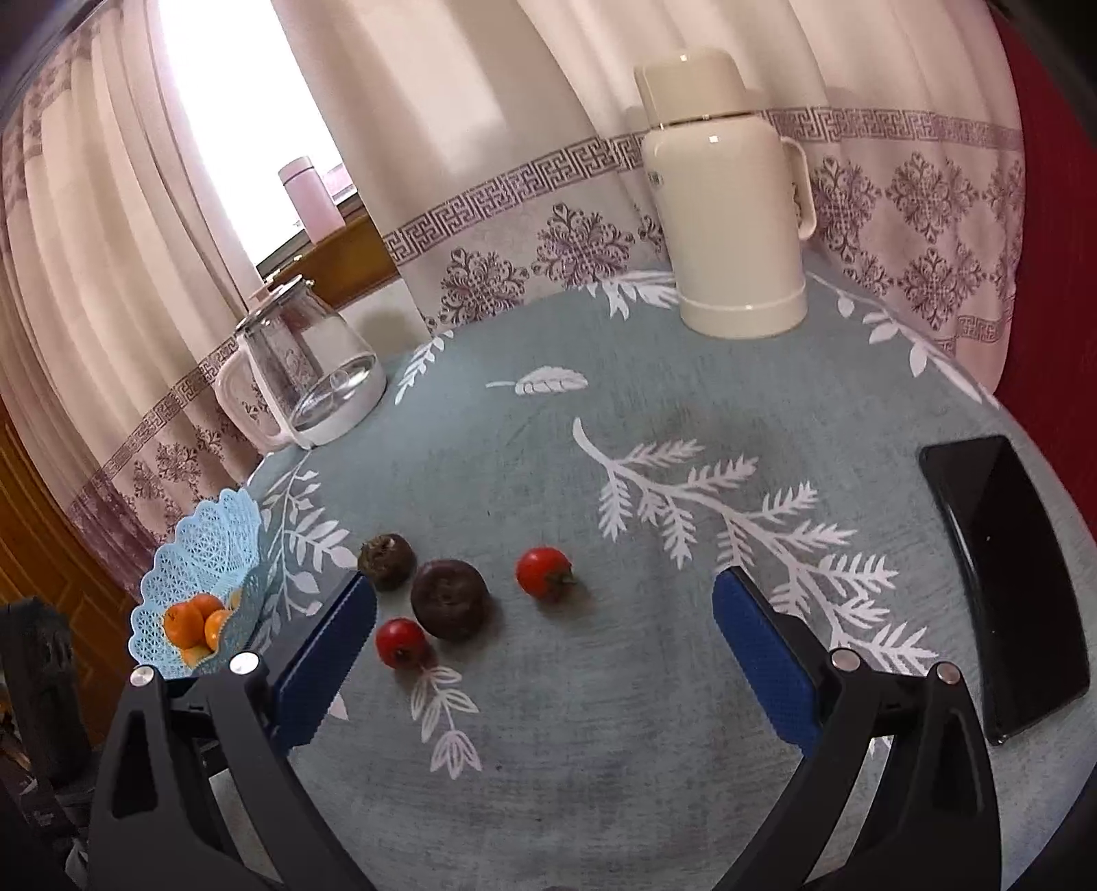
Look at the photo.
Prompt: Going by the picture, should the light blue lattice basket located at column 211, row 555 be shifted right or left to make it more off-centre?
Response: left

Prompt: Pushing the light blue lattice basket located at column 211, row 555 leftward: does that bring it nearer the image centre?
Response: no

